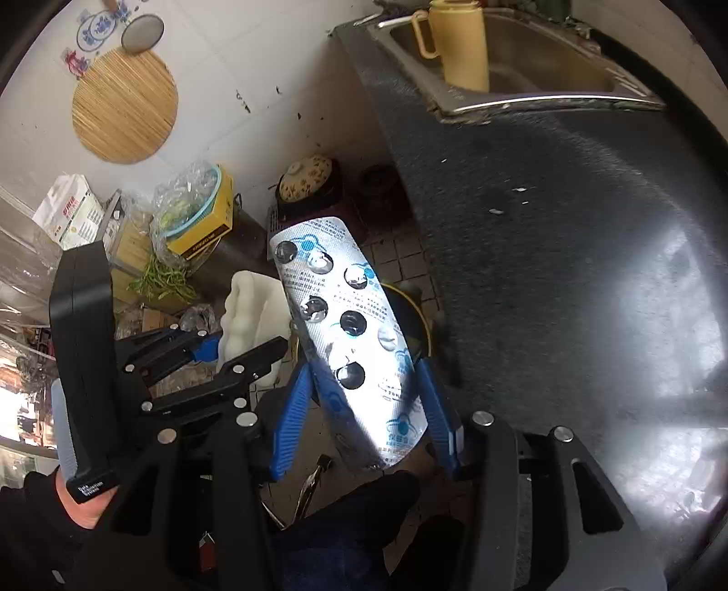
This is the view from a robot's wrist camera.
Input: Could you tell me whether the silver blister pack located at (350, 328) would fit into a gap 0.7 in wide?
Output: nope
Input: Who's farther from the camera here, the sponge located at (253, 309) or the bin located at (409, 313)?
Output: the bin
